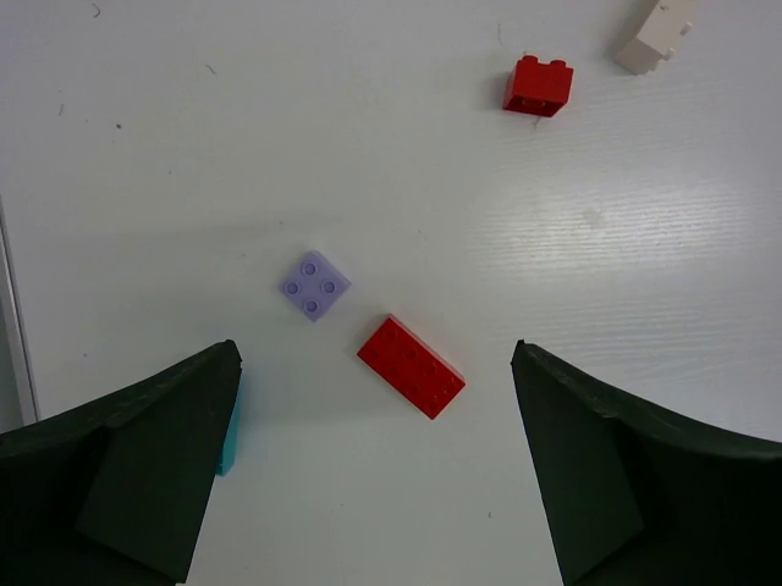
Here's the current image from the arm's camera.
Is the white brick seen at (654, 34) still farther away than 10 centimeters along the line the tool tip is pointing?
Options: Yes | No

Yes

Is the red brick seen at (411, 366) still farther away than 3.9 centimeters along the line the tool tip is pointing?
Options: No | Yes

Yes

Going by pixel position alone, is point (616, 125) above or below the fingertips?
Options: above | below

above

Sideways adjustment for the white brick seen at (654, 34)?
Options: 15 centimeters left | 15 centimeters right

15 centimeters right

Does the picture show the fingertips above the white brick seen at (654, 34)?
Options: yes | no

no

